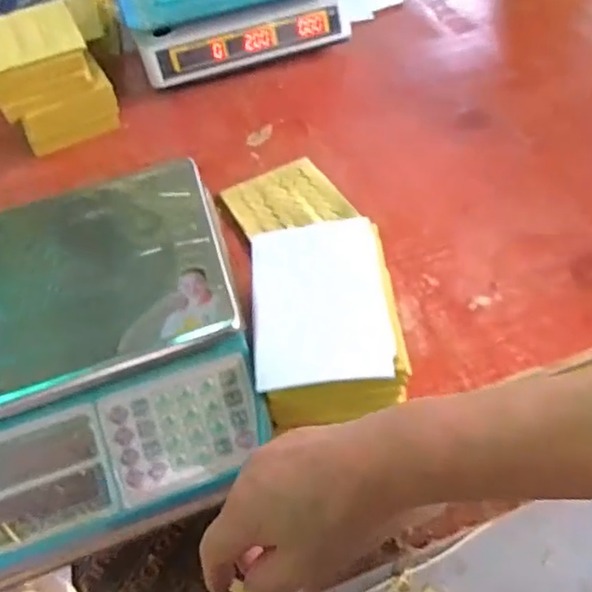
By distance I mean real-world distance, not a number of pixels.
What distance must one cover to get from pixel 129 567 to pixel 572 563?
2.819 ft

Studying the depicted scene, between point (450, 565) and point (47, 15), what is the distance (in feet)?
4.08

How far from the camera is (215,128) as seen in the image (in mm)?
789

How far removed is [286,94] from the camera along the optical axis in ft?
2.65

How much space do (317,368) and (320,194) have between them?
0.913 ft

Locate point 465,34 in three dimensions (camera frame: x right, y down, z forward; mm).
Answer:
(270, -417, 854)

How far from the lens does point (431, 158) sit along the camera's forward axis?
0.72 meters

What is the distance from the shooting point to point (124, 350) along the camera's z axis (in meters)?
0.48

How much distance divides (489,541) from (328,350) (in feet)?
3.21

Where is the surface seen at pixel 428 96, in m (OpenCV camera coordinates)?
(0.192, -0.289, 0.786)

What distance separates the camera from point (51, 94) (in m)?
0.75

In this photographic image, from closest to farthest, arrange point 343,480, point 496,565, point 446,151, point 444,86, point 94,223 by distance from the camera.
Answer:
point 343,480
point 94,223
point 446,151
point 444,86
point 496,565

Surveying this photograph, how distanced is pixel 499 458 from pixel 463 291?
354 mm

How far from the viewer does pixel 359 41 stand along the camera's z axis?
0.86 metres

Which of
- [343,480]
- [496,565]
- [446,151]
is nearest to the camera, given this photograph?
[343,480]

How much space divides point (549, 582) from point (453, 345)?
900mm

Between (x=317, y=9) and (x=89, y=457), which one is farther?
(x=317, y=9)

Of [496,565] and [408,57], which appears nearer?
[408,57]

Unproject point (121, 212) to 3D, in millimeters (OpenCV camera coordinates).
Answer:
(-171, -84, 574)

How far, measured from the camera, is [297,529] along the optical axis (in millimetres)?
289

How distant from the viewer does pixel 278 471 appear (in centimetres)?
31.0

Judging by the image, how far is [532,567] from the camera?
120.3 centimetres

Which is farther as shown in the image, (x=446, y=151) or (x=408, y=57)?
(x=408, y=57)
